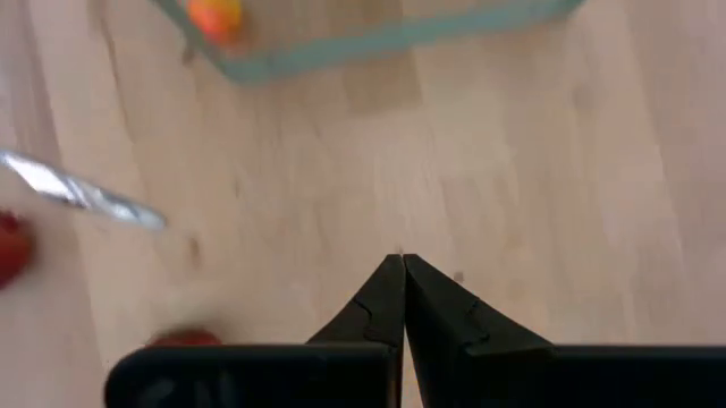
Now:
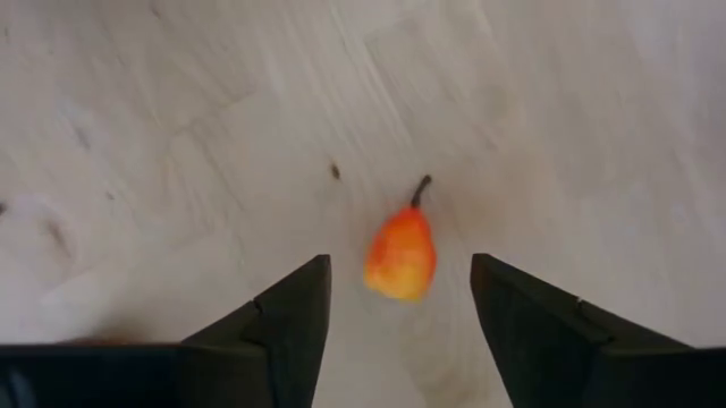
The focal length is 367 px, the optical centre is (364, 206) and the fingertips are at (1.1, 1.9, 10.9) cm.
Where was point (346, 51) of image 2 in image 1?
[427, 185]
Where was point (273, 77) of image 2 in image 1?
[378, 190]
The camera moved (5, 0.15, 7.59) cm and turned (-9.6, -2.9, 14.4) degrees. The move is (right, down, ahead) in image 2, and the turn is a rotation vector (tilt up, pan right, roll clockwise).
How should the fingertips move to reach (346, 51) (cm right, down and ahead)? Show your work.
Match in image 1: (427, 185)
Lens distortion: small
Without the rotation = (427, 185) rotated by (9.6, 2.9, -14.4) degrees = (433, 104)
Disparity in x = 433 - 346 = 87 px
Pixels from centre = 433 - 364 = 69 px
Depth = (focal length × move right - pixels from centre × move ahead) / disparity = (367 × 5 - 69 × 7.59) / 87 = (1835 - 523.71) / 87 = 1311.29 / 87 = 15.1 cm
Right of the camera = (x - centre x) × depth / focal length = (346 - 364) × 15.1 / 367 = -0.7 cm
Down from the camera = (y - centre y) × depth / focal length = (51 - 206) × 15.1 / 367 = -6.4 cm
From the fingertips = (right, down, depth) - fingertips = (-0.7, -6.4, 15.1) - (1.1, 1.9, 10.9) = (-1.8, -8.3, 4.2) cm
Would the fingertips close on that exact spot? no
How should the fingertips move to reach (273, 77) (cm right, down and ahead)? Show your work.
Match in image 1: (378, 190)
Lens distortion: small
Without the rotation = (378, 190) rotated by (9.6, 2.9, -14.4) degrees = (385, 122)
Disparity in x = 385 - 273 = 112 px
Pixels from centre = 385 - 364 = 21 px
Depth = (focal length × move right - pixels from centre × move ahead) / disparity = (367 × 5 - 21 × 7.59) / 112 = (1835 - 159.39) / 112 = 1675.61 / 112 = 15.0 cm
Right of the camera = (x - centre x) × depth / focal length = (273 - 364) × 15.0 / 367 = -3.7 cm
Down from the camera = (y - centre y) × depth / focal length = (77 - 206) × 15.0 / 367 = -5.3 cm
From the fingertips = (right, down, depth) - fingertips = (-3.7, -5.3, 15.0) - (1.1, 1.9, 10.9) = (-4.8, -7.2, 4.1) cm
Would the fingertips close on that exact spot? no
